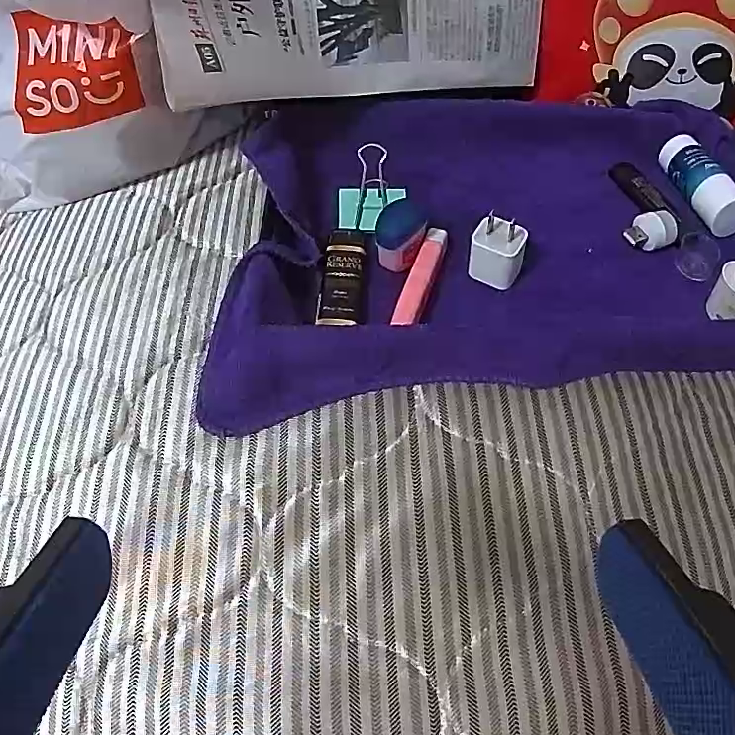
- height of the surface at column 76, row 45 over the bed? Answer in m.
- 0.134 meters
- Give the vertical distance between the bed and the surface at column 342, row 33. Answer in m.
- 0.095 meters
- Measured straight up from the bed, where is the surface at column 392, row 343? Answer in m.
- 0.033 meters
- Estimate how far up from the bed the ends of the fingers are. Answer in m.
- 0.136 meters
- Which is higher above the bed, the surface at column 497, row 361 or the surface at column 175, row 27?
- the surface at column 175, row 27
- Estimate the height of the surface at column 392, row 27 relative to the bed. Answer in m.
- 0.096 meters
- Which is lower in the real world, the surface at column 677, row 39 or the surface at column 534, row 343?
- the surface at column 534, row 343
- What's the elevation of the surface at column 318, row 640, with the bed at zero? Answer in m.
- 0.000 meters
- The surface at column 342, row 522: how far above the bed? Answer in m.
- 0.000 meters
